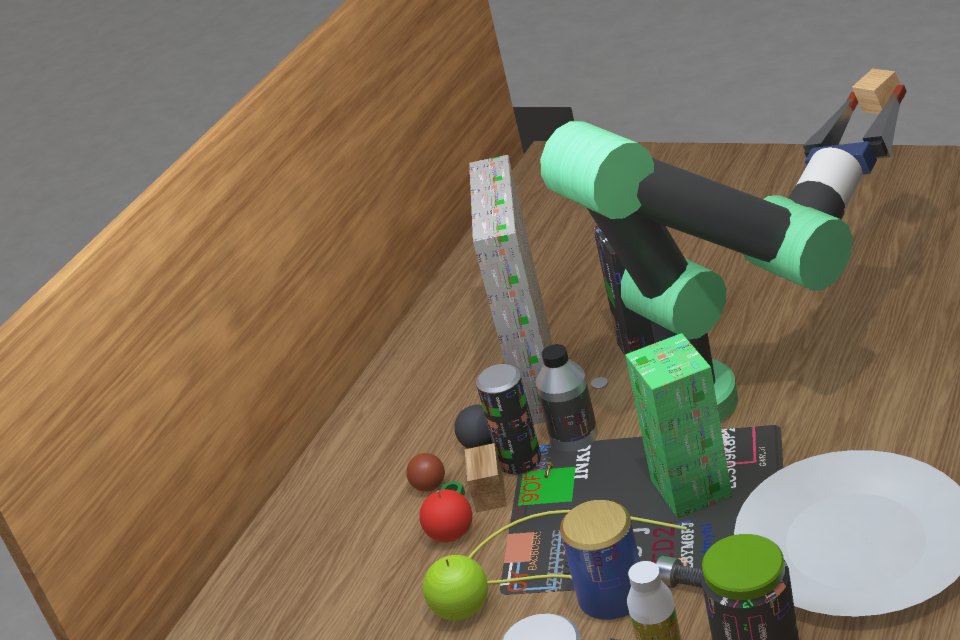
[INFO] lens-to-surface at [490, 230] distance (cm): 172
[INFO] farthest of the block at [875, 89] and the surface at [45, 358]: block at [875, 89]
[INFO] measured depth of the box at [509, 272] (cm): 174
[INFO] depth of the surface at [359, 639] (cm): 162
[INFO] more remote of the surface at [902, 376] and the surface at [897, 134]: surface at [897, 134]
[INFO] distance from the box at [509, 272] to the block at [875, 89] (cm): 50
[INFO] the surface at [656, 290] depth (cm): 168
[INFO] estimated depth of the surface at [560, 270] (cm): 214
